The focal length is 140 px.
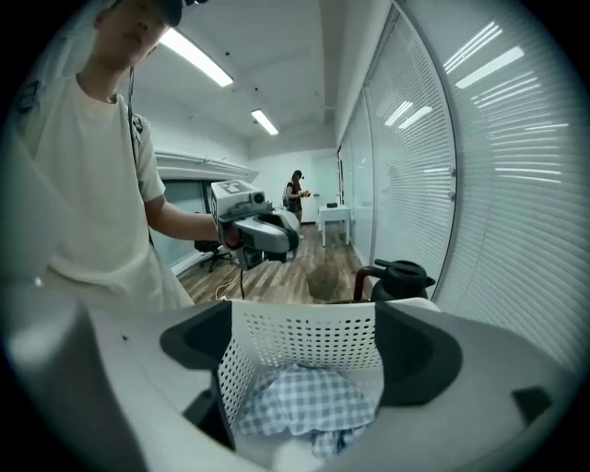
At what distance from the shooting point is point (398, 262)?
0.274 m

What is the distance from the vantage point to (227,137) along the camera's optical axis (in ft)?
10.318

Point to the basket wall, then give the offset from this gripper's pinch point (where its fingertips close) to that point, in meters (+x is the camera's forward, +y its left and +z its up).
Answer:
[304, 346], offset (0.108, -0.018, -0.155)

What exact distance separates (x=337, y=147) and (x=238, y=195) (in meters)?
4.236

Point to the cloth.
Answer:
[309, 407]

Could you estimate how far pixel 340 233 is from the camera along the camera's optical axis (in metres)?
3.458

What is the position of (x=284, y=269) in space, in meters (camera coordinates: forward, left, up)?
(2.107, 0.223, -0.563)

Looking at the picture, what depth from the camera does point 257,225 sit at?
0.589ft

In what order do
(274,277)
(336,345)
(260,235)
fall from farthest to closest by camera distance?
(274,277) > (336,345) > (260,235)

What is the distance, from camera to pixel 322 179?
4.059 meters

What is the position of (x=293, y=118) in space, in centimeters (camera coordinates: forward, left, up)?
(329.1, 14.7, 328.6)

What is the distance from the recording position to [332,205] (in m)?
2.859

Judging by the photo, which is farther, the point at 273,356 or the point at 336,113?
the point at 336,113

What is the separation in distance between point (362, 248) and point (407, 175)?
4.678ft

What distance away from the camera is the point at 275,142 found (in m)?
4.025

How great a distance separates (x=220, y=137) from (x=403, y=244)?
432.8 cm

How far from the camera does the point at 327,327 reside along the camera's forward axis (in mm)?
194

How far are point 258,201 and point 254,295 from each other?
1.656m

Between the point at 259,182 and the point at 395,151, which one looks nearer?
the point at 395,151
